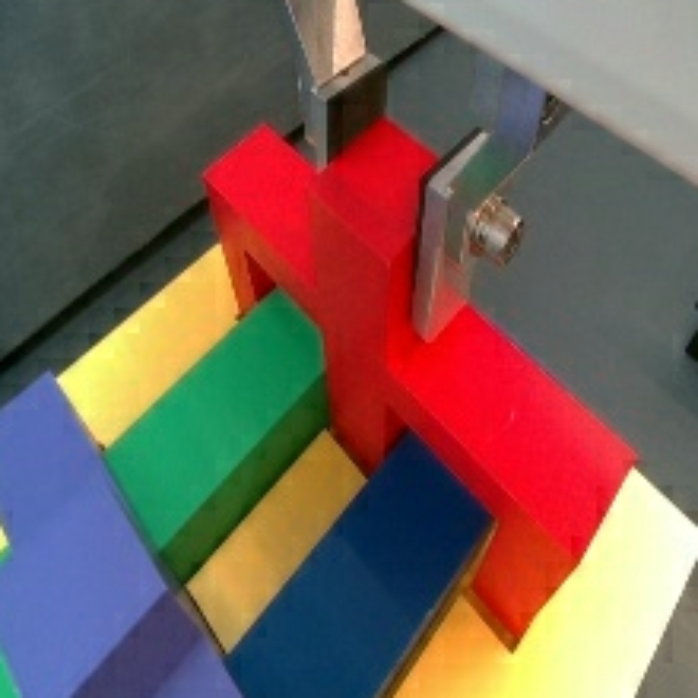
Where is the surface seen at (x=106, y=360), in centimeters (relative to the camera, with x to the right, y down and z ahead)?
(-10.9, 0.4, 22.5)

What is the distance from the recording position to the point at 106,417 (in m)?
0.21

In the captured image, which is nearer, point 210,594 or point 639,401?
point 210,594

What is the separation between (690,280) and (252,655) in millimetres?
318

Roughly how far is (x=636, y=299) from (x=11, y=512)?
0.33 meters

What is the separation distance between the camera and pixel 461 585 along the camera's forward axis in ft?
0.54

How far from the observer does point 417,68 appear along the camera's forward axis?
422 millimetres

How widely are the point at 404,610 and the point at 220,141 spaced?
277 mm

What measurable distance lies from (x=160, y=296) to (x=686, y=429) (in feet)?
0.93

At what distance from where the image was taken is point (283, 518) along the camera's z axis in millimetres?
191

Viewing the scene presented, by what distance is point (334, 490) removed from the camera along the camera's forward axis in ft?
0.64

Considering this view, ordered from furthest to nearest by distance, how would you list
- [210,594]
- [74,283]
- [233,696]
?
1. [74,283]
2. [210,594]
3. [233,696]

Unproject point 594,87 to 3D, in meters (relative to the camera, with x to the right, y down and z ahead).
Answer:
(0.034, -0.027, 0.067)

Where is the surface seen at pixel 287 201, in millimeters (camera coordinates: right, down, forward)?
(-22, -39, 175)

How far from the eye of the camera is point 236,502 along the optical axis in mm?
183

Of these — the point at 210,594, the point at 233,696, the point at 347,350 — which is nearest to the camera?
the point at 233,696

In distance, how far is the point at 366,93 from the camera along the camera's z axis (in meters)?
0.13

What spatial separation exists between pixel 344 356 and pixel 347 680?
0.07m

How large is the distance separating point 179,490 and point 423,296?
0.321 ft

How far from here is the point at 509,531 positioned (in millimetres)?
135

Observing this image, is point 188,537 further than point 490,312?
No

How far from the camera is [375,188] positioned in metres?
0.13

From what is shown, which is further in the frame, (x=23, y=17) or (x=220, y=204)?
(x=23, y=17)
